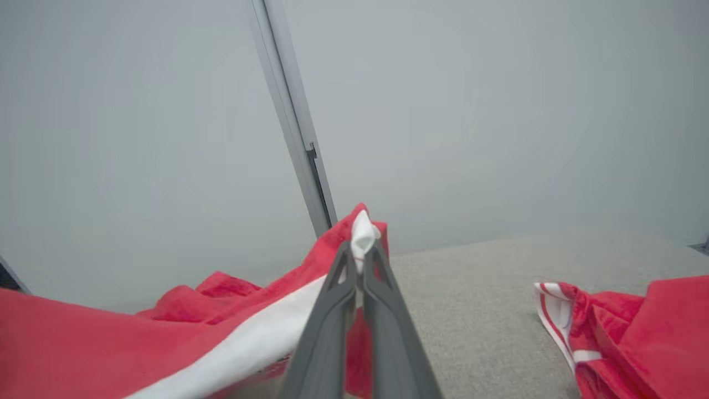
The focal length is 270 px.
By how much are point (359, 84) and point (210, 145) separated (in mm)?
367

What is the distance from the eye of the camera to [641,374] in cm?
13.5

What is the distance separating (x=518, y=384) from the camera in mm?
187

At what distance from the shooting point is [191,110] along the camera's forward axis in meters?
0.602

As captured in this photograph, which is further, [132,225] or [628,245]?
[132,225]

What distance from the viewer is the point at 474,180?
64.5 centimetres

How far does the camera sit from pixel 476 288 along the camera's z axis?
28.7 cm

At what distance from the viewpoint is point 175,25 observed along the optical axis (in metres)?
0.531

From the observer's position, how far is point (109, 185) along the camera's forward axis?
683mm

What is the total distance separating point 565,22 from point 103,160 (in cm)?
105.6

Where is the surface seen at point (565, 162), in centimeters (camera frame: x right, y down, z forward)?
(48.5, -13.5, 61.5)

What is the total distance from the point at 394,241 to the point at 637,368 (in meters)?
0.584

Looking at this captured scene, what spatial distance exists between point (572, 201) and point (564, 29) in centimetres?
37.7

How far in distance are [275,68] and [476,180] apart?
1.673ft

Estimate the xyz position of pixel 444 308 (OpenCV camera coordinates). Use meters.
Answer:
(0.089, 0.085, 0.268)

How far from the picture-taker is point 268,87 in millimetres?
578

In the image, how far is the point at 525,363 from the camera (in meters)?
0.199

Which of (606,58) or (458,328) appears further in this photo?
(606,58)

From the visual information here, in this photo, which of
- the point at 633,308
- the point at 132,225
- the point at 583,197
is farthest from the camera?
the point at 132,225

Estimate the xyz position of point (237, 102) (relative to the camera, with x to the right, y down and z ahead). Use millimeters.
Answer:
(-253, -260, 592)

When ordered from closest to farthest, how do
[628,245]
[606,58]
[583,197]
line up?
[628,245] → [606,58] → [583,197]

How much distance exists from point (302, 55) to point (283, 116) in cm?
12.8

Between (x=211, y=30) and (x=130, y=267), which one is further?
(x=130, y=267)
